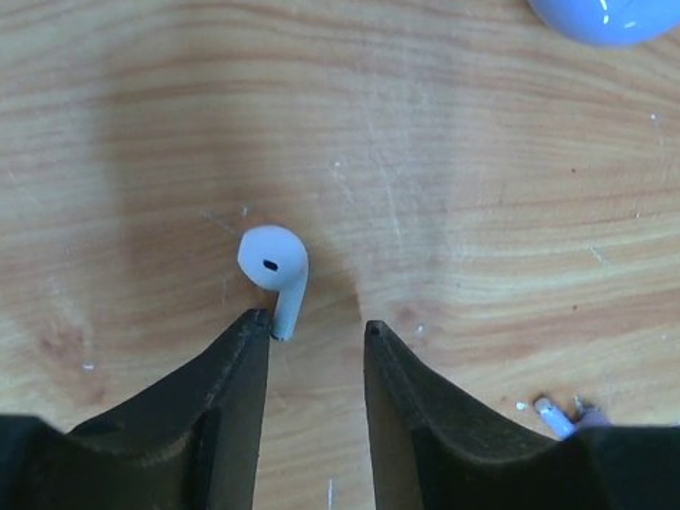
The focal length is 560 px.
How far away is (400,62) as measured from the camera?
132 millimetres

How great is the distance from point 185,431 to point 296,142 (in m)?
0.081

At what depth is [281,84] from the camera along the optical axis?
0.128 m

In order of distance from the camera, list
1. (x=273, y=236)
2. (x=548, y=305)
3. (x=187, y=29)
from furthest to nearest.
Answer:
(x=548, y=305)
(x=273, y=236)
(x=187, y=29)

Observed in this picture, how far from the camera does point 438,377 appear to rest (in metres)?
0.101

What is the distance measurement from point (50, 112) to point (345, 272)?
0.264 ft

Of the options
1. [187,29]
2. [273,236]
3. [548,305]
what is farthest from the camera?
[548,305]

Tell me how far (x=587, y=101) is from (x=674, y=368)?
107 millimetres

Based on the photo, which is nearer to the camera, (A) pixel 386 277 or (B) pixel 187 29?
(B) pixel 187 29

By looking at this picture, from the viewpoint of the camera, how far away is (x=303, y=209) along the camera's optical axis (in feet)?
0.464

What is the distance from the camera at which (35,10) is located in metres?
0.110

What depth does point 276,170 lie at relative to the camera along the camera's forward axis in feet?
0.445

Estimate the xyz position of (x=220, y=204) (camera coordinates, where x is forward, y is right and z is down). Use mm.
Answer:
(136, -29, -12)

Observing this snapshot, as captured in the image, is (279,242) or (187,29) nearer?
(187,29)

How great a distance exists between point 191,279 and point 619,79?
12.2 centimetres

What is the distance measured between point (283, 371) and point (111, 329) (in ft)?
0.159

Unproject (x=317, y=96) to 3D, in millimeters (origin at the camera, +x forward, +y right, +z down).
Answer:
(131, -5, -37)

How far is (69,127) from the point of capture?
120 millimetres

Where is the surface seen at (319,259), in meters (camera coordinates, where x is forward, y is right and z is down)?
(0.148, -0.006, 0.001)

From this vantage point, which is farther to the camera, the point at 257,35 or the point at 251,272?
the point at 251,272

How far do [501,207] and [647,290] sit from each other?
0.063m

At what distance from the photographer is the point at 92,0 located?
0.112 m

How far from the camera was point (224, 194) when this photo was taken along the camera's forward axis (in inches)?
5.31
